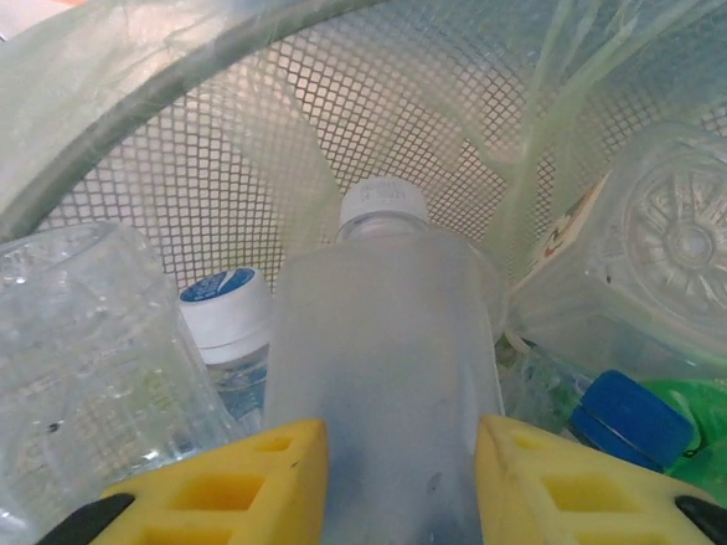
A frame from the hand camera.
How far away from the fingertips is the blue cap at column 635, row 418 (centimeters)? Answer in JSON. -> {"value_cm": 7.4}
